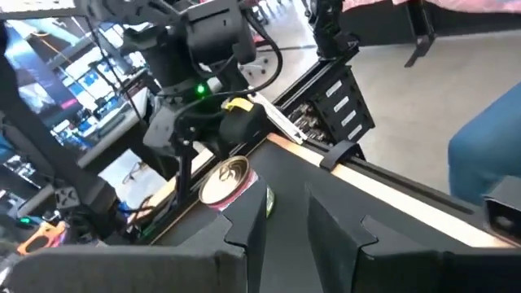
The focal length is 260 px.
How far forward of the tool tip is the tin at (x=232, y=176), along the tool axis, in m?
0.232 m.
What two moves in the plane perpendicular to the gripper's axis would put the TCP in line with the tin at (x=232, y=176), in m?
Left: 0.052 m, down: 0.103 m.
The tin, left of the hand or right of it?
Left.
